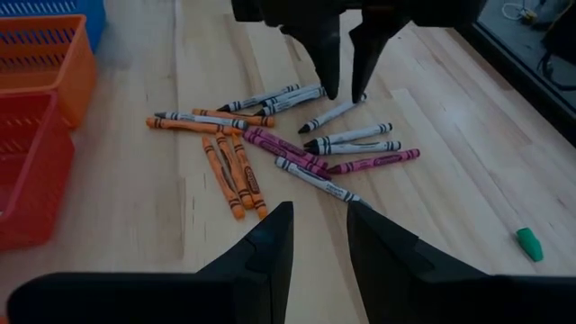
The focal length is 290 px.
Estimate the camera's range to the spot at pixel <114, 173>.
Answer:
Around 25.1 cm.
Camera-wise, the spot at pixel <86, 106> or the spot at pixel <347, 286>, which is closer?
Answer:
The spot at pixel <347, 286>.
Distance of the spot at pixel <152, 219> from the lens?
Answer:
Around 22.8 cm.
What's the depth to the spot at pixel <294, 30>?
Answer:
Around 23.2 cm.
Which one is deeper in the image, the spot at pixel <256, 255> or the spot at pixel <462, 117>?
Answer:
The spot at pixel <462, 117>.
Judging from the image, how far is the spot at pixel <256, 255> from the spot at pixel <152, 219>?
Answer:
Around 19.1 cm.
Between the spot at pixel <294, 30> and the spot at pixel <347, 286>, what's the distance?
Answer:
Around 19.7 cm.
